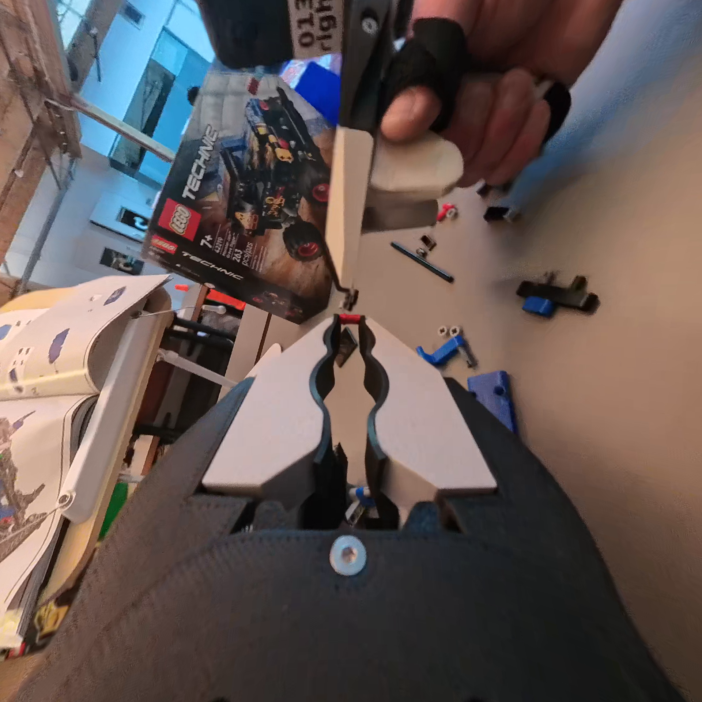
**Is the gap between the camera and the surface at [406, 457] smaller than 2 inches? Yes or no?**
no

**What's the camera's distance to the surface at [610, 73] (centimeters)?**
about 17.3 centimeters

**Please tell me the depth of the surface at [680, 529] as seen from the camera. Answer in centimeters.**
about 10.7 centimeters

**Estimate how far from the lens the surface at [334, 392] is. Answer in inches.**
about 11.7 inches

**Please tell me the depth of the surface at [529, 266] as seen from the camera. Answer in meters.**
about 0.178 meters

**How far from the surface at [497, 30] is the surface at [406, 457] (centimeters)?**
about 18.4 centimeters

